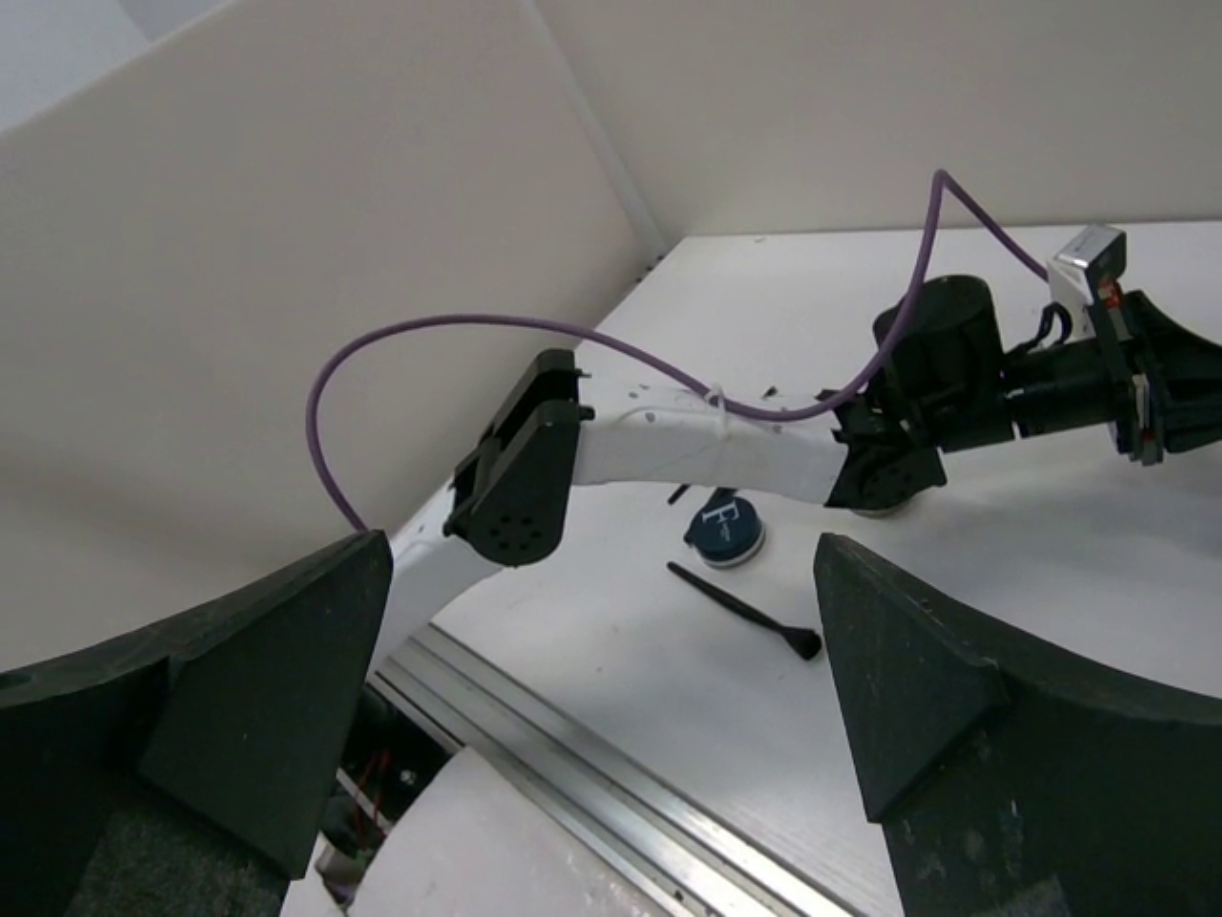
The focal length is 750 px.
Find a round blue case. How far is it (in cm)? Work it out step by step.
Position in the image: (726, 530)
Edge pixels: (705, 560), (749, 503)
Span in pixels = sqrt((749 - 705)**2 + (560 - 503)**2) = 72 px
Actual span ~ 6.4 cm
Distance = focal length * actual span / span in pixels = 750 * 6.4 / 72 = 66.7 cm
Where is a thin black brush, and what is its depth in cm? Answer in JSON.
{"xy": [745, 608], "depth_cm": 60.9}
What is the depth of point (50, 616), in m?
0.74
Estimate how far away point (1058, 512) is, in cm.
55.3
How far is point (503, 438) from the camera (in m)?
0.51
